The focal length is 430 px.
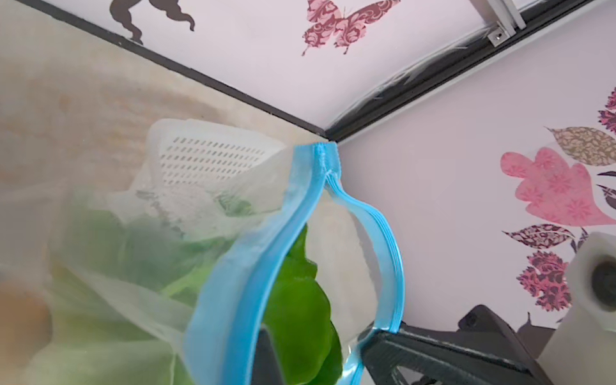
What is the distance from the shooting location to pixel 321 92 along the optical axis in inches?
36.35

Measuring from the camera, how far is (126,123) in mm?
515

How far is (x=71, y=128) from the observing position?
443 mm

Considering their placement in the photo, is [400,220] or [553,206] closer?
[553,206]

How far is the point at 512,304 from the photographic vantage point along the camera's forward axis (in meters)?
0.830

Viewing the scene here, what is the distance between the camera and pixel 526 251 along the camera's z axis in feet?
2.714

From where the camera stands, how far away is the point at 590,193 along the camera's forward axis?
0.785 m

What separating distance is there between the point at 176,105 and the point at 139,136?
99 mm

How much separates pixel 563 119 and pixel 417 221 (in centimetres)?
30.5

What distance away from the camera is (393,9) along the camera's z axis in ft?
2.460

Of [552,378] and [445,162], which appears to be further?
[445,162]

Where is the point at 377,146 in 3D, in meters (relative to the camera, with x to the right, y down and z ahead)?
(0.150, -0.104, 1.000)

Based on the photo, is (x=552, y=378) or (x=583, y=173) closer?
(x=552, y=378)

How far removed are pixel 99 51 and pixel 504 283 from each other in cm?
75.6

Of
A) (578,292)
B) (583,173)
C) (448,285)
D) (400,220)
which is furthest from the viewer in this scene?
(400,220)

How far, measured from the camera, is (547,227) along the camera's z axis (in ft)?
2.669

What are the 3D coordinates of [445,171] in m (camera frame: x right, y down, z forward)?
(0.264, -0.048, 0.913)

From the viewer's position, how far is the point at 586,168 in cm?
79.0

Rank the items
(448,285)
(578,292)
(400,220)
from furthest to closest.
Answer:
(400,220)
(448,285)
(578,292)

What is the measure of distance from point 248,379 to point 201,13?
625 millimetres

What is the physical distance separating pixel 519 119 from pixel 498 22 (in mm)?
173

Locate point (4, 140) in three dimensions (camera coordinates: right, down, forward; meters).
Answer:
(-0.298, -0.045, 0.376)

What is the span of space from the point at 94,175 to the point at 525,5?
80.3 centimetres
